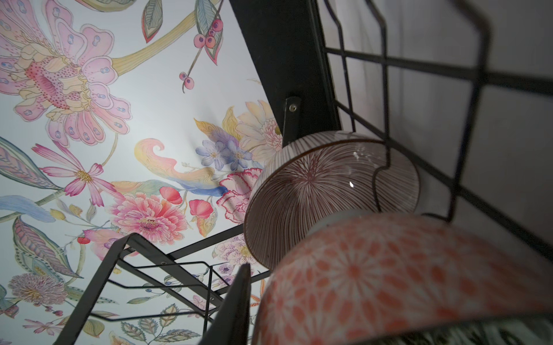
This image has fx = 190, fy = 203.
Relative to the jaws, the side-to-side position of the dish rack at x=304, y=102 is 2.7 centimeters right.
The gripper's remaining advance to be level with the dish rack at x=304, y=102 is 8.2 centimeters.
